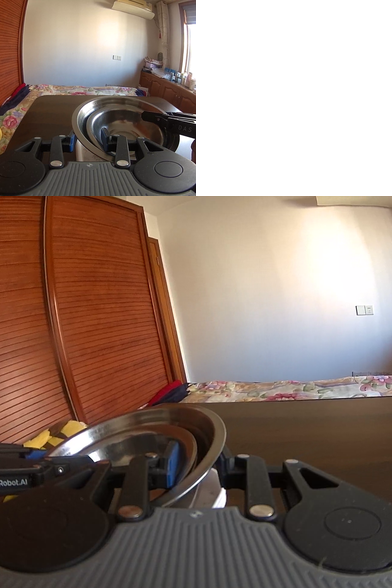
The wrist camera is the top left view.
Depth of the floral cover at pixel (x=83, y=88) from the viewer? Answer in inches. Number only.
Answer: 55.1
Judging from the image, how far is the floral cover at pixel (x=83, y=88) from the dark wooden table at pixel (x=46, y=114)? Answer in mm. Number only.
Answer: 1075
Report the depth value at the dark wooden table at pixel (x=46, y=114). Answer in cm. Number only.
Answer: 33.9
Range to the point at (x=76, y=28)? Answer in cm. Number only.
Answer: 175.3
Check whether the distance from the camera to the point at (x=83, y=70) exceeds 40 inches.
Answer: Yes
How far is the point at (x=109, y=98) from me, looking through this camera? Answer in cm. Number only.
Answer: 23.2
